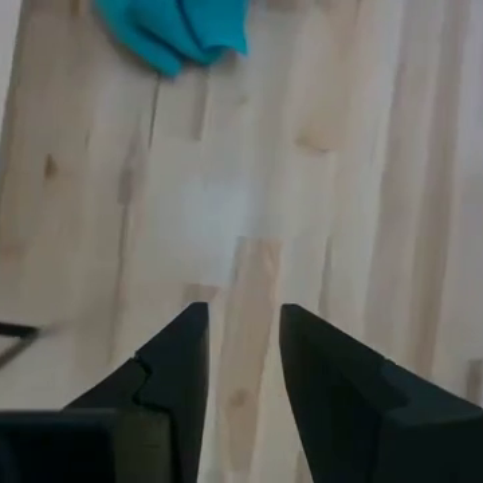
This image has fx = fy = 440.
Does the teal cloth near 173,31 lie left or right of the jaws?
left
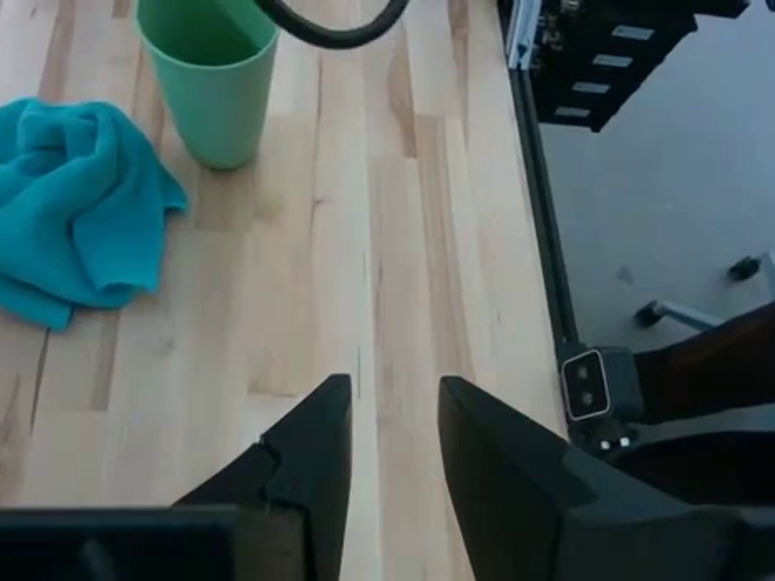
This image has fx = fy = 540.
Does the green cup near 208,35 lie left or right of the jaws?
left
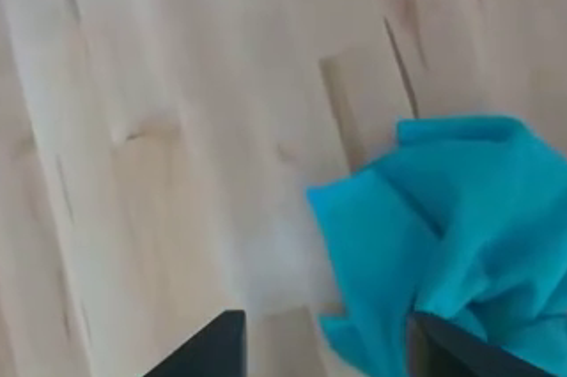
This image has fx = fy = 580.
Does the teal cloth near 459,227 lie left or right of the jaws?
right
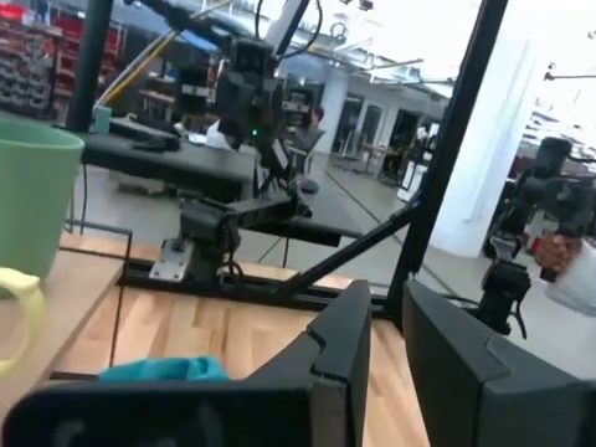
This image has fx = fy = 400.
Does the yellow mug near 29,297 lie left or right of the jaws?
left
